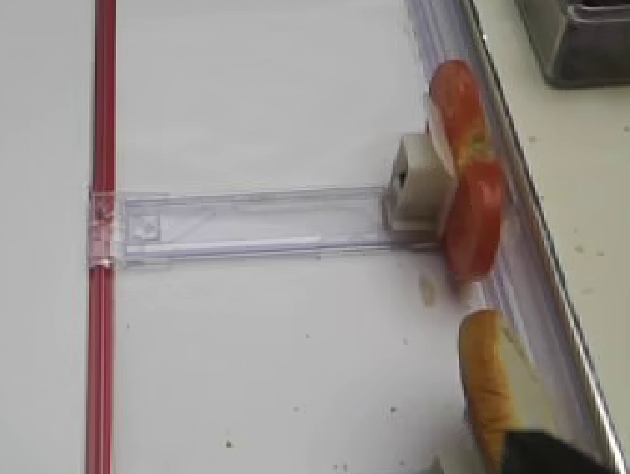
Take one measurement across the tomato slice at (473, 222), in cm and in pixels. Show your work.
Real size ≈ 4.7 cm
Edges: (464, 281), (484, 161)
Size in the image = √((484 − 464)² + (281 − 161)²) = 122 px
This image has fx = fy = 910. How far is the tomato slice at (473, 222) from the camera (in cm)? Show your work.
Distance from the camera = focal length × real size / size in the image = 910 × 4.7 / 122 = 35.1 cm
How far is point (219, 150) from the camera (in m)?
0.43
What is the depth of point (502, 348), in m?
0.28
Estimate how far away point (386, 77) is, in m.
0.46
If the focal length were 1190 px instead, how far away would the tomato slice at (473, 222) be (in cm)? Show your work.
Distance from the camera = focal length × real size / size in the image = 1190 × 4.7 / 122 = 45.8 cm
